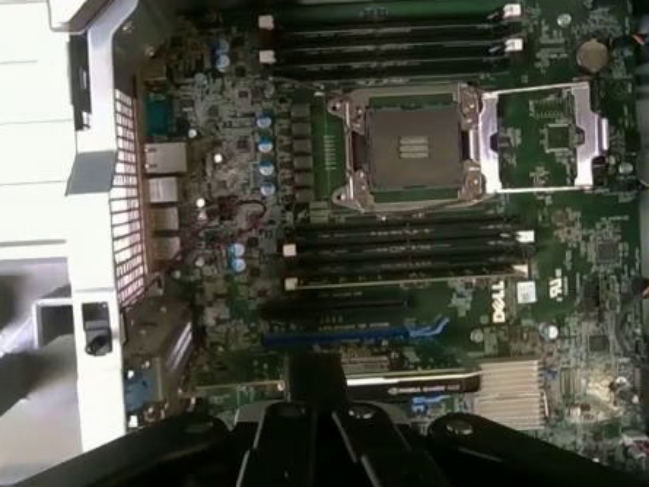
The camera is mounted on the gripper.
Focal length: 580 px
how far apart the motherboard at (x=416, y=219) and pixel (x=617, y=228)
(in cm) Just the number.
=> 12.9
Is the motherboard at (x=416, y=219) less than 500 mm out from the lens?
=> Yes.
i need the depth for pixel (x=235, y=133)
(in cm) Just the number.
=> 34.8
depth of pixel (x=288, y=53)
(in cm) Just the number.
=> 34.3
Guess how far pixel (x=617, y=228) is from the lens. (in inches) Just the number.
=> 14.9
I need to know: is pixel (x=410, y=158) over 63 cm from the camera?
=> No.
